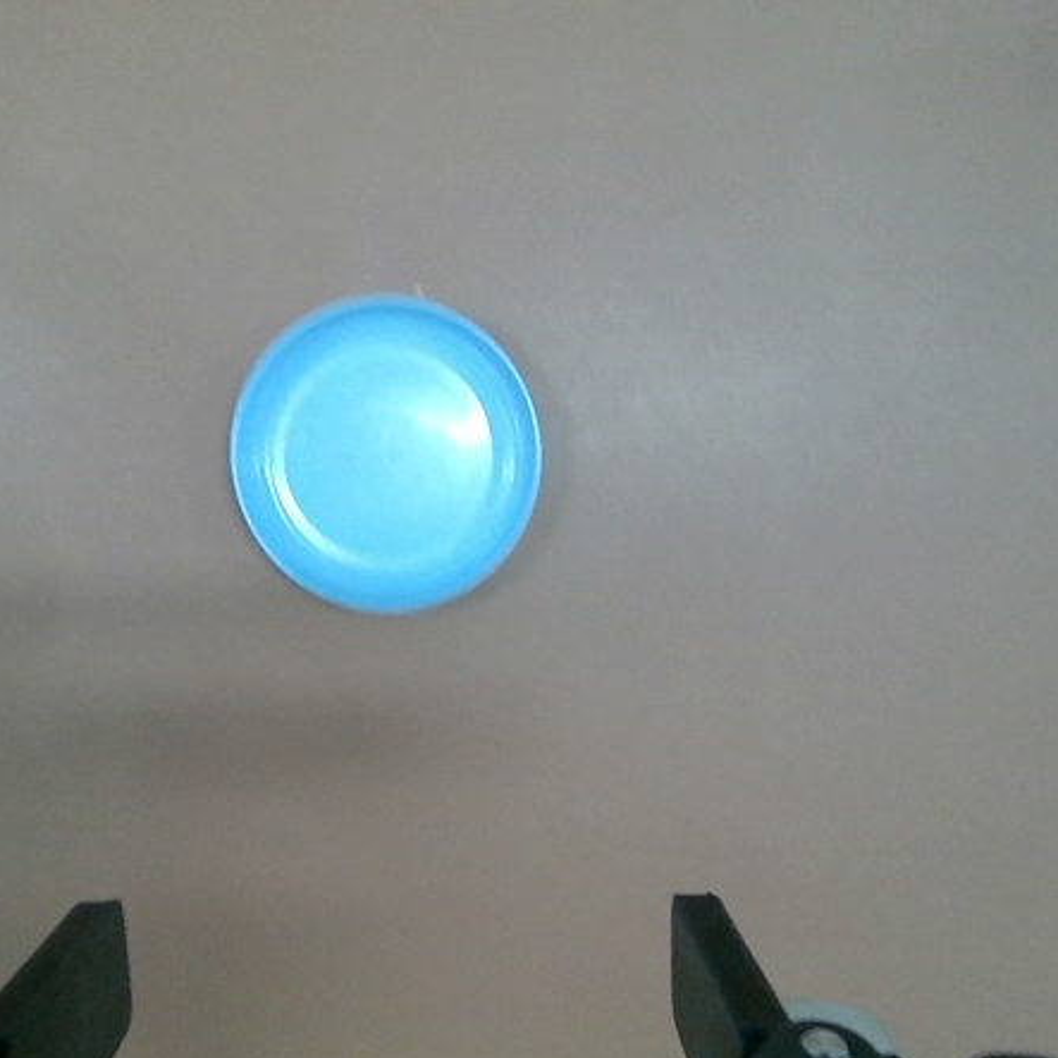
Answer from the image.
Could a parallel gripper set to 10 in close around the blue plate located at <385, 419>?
yep
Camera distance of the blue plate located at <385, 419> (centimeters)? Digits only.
60.2
